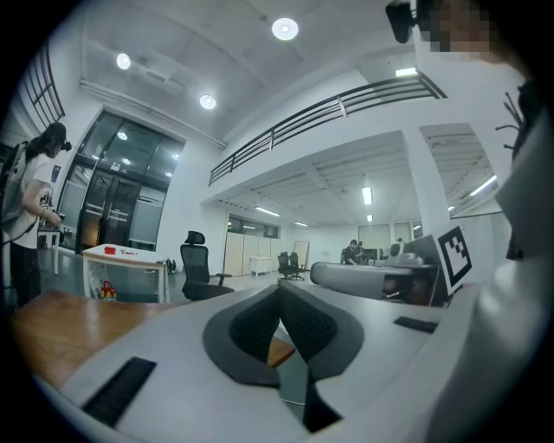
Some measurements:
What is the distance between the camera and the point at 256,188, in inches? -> 126.7 in
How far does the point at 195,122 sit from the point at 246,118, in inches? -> 71.9 in
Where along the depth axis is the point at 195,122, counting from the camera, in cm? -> 328.4 cm
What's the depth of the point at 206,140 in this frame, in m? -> 3.846 m
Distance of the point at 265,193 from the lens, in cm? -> 349.2 cm
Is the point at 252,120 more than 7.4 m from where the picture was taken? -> no
